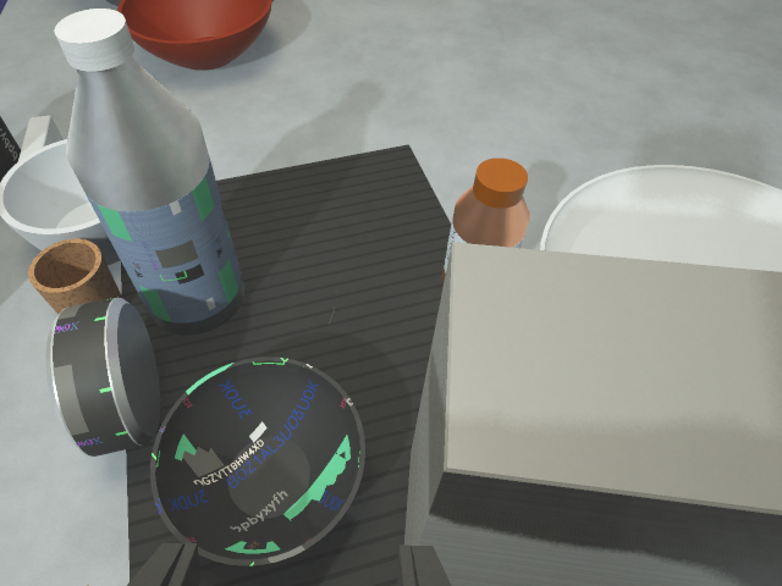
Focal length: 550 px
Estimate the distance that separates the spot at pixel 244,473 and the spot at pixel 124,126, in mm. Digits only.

196

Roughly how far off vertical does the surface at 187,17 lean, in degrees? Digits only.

47

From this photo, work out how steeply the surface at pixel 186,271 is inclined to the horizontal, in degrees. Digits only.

90

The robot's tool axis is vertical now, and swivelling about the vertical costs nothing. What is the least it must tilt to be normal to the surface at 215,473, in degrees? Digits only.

45

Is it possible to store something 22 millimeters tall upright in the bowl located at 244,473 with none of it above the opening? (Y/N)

Y

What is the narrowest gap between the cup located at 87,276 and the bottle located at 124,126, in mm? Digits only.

15

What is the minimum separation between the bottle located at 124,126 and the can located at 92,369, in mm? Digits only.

14

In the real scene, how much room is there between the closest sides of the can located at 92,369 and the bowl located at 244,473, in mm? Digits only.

10

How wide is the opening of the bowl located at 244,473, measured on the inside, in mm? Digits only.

104

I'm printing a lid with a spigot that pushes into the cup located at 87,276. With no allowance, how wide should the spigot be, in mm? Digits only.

38

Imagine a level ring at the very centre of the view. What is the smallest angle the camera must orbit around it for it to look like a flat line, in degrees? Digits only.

53

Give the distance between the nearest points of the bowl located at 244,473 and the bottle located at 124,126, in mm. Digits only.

59

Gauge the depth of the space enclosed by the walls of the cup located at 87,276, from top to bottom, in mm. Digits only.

42

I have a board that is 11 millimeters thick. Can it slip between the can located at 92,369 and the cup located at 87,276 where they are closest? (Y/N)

Y

